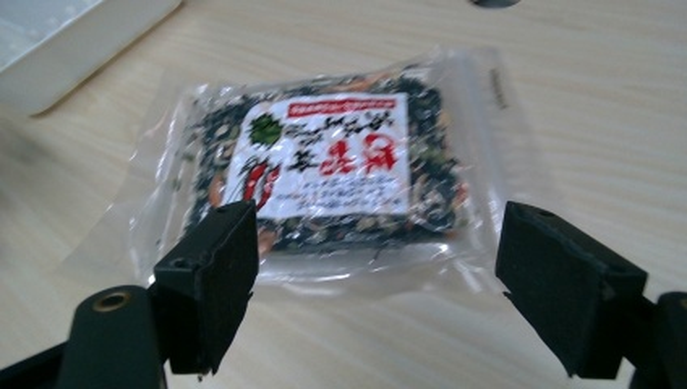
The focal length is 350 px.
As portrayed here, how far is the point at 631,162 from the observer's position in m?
0.204

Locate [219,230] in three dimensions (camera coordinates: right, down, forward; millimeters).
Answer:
(-28, 8, 79)

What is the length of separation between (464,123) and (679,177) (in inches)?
4.73

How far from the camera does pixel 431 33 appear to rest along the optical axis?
0.977 ft

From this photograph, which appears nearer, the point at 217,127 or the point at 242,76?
the point at 217,127

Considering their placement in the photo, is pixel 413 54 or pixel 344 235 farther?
pixel 413 54

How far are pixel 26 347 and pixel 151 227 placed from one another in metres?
0.098

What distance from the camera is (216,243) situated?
0.243 ft

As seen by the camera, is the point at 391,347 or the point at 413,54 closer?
the point at 391,347

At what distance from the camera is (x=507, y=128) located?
232 mm

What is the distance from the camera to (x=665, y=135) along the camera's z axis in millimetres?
209

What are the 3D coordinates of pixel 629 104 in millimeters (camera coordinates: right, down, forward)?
(184, -58, 224)

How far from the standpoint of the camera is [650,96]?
0.224 metres

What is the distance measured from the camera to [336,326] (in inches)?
7.39

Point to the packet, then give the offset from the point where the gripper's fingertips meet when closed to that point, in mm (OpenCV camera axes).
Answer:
(324, 162), offset (-20, -27, 115)

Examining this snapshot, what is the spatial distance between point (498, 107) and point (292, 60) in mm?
177

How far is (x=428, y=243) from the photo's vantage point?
196 millimetres

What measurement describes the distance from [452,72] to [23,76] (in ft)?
1.210
